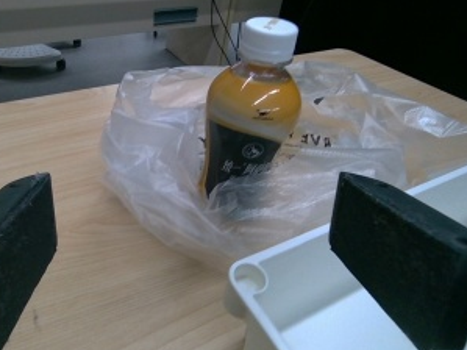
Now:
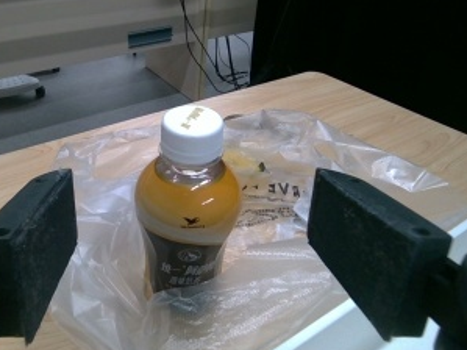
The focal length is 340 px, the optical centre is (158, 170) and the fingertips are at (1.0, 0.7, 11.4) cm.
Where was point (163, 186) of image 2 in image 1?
[239, 83]
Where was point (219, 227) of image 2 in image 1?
[282, 125]
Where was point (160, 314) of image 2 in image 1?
[226, 196]
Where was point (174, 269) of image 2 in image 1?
[234, 167]
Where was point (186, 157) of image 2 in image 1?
[264, 54]
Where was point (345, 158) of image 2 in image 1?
[378, 112]
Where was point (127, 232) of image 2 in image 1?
[189, 142]
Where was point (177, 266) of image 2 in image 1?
[238, 163]
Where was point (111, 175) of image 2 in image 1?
[165, 107]
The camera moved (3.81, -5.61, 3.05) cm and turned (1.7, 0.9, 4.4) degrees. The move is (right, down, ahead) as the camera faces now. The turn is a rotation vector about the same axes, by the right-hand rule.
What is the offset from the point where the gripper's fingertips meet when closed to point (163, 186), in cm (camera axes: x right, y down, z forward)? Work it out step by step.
Same point in image 1: (239, 83)
Lens distortion: small
Corrected for the turn = (239, 83) rotated by (-1.7, -0.9, -4.4) degrees = (226, 88)
Shift in y = 88 − 186 = -98 px
Pixels from centre = 88 − 170 = -82 px
Depth = (focal length × move down − pixels from centre × move ahead) ÷ shift = (340 × (-5.61) − (-82) × 3.05) ÷ (-98) = (-1907.4 − (-250.1)) ÷ (-98) = -1657.3 ÷ (-98) = 16.9 cm
Right of the camera = (x − centre x) × depth ÷ focal length = (163 − 158) × 16.9 ÷ 340 = 0.2 cm
Down from the camera = (y − centre y) × depth ÷ focal length = (186 − 170) × 16.9 ÷ 340 = 0.8 cm
From the fingertips = (right, down, depth) − fingertips = (0.2, 0.8, 16.9) − (1.0, 0.7, 11.4) = (-0.8, 0.1, 5.5) cm
Is that point where the fingertips would close? no
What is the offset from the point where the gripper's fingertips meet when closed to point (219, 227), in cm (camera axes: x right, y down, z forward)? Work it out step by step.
Same point in image 1: (282, 125)
Lens distortion: small
Corrected for the turn = (282, 125) rotated by (-1.7, -0.9, -4.4) degrees = (272, 126)
Shift in y = 126 − 227 = -101 px
Pixels from centre = 126 − 170 = -44 px
Depth = (focal length × move down − pixels from centre × move ahead) ÷ shift = (340 × (-5.61) − (-44) × 3.05) ÷ (-101) = (-1907.4 − (-134.2)) ÷ (-101) = -1773.2 ÷ (-101) = 17.6 cm
Right of the camera = (x − centre x) × depth ÷ focal length = (219 − 158) × 17.6 ÷ 340 = 3.2 cm
Down from the camera = (y − centre y) × depth ÷ focal length = (227 − 170) × 17.6 ÷ 340 = 3.0 cm
From the fingertips = (right, down, depth) − fingertips = (3.2, 3.0, 17.6) − (1.0, 0.7, 11.4) = (2.2, 2.3, 6.2) cm
Is that point where the fingertips would close? no
